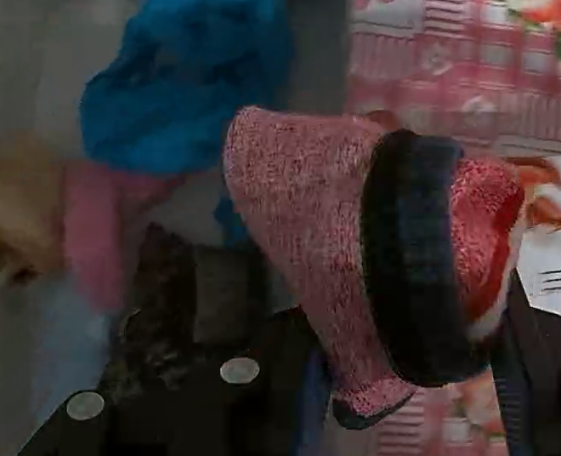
Depth ordering question: the spot at pixel (212, 401) in front of the spot at pixel (51, 111) relative to the camera? True or false?

true

At what distance from the camera does the spot at pixel (67, 76) appear, in inches?

11.9 inches

If you measured from the camera, would the spot at pixel (238, 136) or the spot at pixel (397, 121) be closer?

the spot at pixel (238, 136)

Is the spot at pixel (459, 3) less than 30 inches out from the lens? True or false?

true

